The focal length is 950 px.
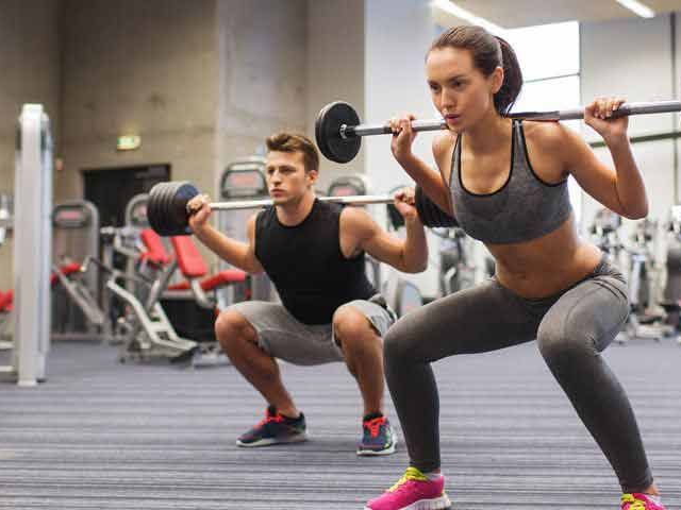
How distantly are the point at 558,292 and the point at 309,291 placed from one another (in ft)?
3.50

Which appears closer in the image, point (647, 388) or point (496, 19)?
point (647, 388)

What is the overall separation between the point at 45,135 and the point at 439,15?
25.8ft

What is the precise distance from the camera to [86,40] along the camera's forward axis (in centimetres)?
1092

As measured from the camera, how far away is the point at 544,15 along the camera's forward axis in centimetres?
1133

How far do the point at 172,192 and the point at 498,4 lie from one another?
9096 millimetres

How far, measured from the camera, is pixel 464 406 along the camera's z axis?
3602mm

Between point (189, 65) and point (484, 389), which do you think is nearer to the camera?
point (484, 389)

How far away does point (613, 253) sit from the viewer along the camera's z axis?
8.12m

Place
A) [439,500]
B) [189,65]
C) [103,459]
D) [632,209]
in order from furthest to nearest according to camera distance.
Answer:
[189,65] > [103,459] > [439,500] > [632,209]

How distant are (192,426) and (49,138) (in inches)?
85.0

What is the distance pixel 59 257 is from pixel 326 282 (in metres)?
7.33

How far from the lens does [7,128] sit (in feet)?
34.9

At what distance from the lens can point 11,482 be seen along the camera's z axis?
2252 mm

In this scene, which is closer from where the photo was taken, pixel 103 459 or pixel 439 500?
pixel 439 500

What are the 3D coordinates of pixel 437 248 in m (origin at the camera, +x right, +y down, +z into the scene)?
(1.13, -0.08, 10.88)

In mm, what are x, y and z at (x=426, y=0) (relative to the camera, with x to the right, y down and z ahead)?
(993, -2950, 10920)

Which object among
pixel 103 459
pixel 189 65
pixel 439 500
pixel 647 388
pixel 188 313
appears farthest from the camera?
pixel 189 65

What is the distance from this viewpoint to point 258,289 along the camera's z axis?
638cm

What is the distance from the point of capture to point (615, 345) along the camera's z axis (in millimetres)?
7235

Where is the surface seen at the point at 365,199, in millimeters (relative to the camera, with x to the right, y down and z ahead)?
(69, -152, 2575)

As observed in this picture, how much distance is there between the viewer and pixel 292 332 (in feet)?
8.93

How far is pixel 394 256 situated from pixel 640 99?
11.0 m
